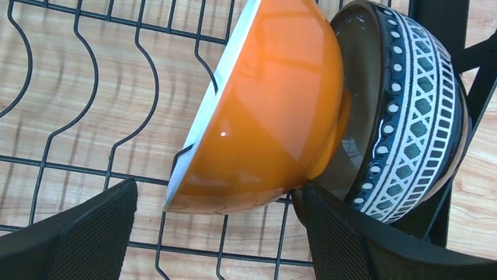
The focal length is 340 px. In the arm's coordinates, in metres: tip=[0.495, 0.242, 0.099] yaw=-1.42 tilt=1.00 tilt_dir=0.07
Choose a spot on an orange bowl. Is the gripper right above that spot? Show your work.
Orange bowl: at (270, 122)
Going straight down, the gripper lands at: (218, 187)
Offset right in the picture ≈ 0.014 m
Offset up in the picture ≈ 0.022 m
Picture right, in the arm's axes = (cos(yaw), sin(yaw)) = (cos(-1.42), sin(-1.42)) = (0.150, -0.989)
Picture up, in the arm's axes = (-sin(yaw), cos(yaw)) = (0.989, 0.150)
Move = offset right · picture right + offset up · picture up = 0.014 · (0.150, -0.989) + 0.022 · (0.989, 0.150) = (0.024, -0.011) m
New position = tip + move = (0.495, 0.242) + (0.024, -0.011) = (0.519, 0.231) m
Distance to move = √(0.024² + (-0.011)²) = 0.026 m
Lined up (within 0.02 m)? 0.026 ≥ 0.02, so no
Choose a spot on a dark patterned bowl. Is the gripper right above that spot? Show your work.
Dark patterned bowl: at (396, 161)
Going straight down, the gripper lands at: (218, 187)
Offset right in the picture ≈ 0.060 m
Offset up in the picture ≈ 0.009 m
Picture right, in the arm's axes = (cos(yaw), sin(yaw)) = (cos(-1.42), sin(-1.42)) = (0.150, -0.989)
Picture up, in the arm's axes = (-sin(yaw), cos(yaw)) = (0.989, 0.150)
Move = offset right · picture right + offset up · picture up = 0.060 · (0.150, -0.989) + 0.009 · (0.989, 0.150) = (0.018, -0.058) m
New position = tip + move = (0.495, 0.242) + (0.018, -0.058) = (0.513, 0.184) m
Distance to move = √(0.018² + (-0.058)²) = 0.061 m
Lined up (within 0.02 m)? 0.061 ≥ 0.02, so no
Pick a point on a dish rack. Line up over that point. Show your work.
Dish rack: at (435, 5)
Going straight down, the gripper lands at: (218, 187)
Offset right in the picture ≈ 0.135 m
Offset up in the picture ≈ 0.112 m
Picture right, in the arm's axes = (cos(yaw), sin(yaw)) = (cos(-1.42), sin(-1.42)) = (0.150, -0.989)
Picture up, in the arm's axes = (-sin(yaw), cos(yaw)) = (0.989, 0.150)
Move = offset right · picture right + offset up · picture up = 0.135 · (0.150, -0.989) + 0.112 · (0.989, 0.150) = (0.131, -0.117) m
New position = tip + move = (0.495, 0.242) + (0.131, -0.117) = (0.626, 0.125) m
Distance to move = √(0.131² + (-0.117)²) = 0.176 m
Lined up to begin with (within 0.02 m)? 0.176 ≥ 0.02, so no
